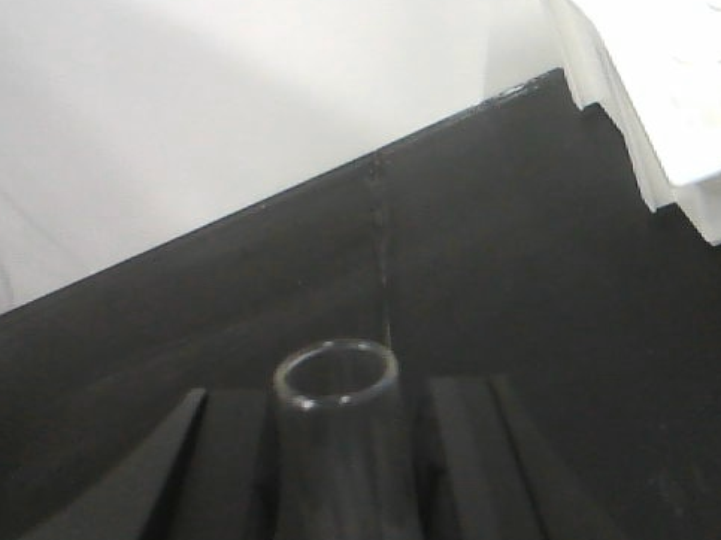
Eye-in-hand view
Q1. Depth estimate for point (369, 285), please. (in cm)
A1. approximately 47.0 cm

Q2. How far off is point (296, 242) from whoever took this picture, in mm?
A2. approximately 567 mm

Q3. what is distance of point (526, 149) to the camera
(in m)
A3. approximately 0.513 m

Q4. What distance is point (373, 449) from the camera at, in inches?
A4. approximately 3.9 in

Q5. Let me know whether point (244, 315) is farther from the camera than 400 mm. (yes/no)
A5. yes

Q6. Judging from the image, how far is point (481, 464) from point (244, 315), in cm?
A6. approximately 43.0 cm

